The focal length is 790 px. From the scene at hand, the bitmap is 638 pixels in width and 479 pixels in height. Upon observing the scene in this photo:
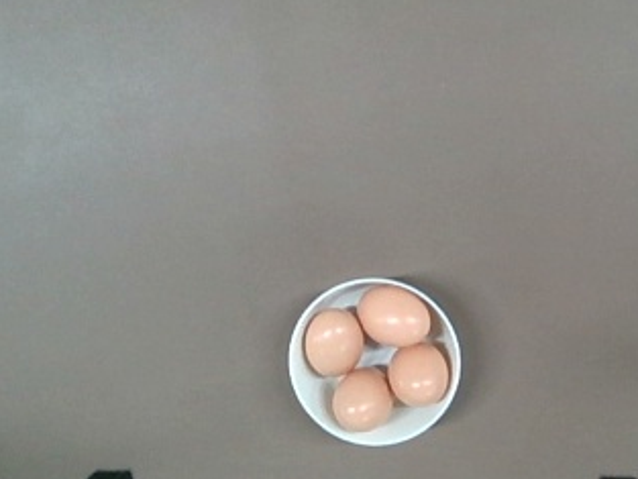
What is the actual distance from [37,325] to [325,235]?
0.232 metres

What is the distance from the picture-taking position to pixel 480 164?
559 millimetres

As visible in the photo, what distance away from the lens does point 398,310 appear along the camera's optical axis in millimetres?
540

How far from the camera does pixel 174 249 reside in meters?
0.606

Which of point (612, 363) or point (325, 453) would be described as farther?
point (325, 453)

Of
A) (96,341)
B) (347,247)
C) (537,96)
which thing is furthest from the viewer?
(96,341)

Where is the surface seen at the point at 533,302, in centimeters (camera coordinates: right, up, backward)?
(15.8, -4.7, -56.8)

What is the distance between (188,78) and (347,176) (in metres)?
0.135

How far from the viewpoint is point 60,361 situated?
2.082 feet

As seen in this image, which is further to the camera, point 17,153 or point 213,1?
point 17,153

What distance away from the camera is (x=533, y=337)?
1.876 feet

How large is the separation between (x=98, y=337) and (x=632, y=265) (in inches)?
15.87

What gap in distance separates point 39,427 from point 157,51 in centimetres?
30.3

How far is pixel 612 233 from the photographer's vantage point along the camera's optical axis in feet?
1.808

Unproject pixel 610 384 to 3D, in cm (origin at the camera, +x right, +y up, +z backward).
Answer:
(21.6, -10.8, -56.7)

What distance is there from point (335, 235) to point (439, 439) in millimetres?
173

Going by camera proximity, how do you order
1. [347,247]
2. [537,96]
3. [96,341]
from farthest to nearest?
[96,341], [347,247], [537,96]

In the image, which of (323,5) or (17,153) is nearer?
(323,5)

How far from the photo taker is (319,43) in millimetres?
565

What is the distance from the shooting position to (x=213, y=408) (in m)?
0.621

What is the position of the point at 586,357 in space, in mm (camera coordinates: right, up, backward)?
(198, -88, -567)

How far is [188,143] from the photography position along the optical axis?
59.2 cm

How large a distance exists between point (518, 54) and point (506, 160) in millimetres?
76
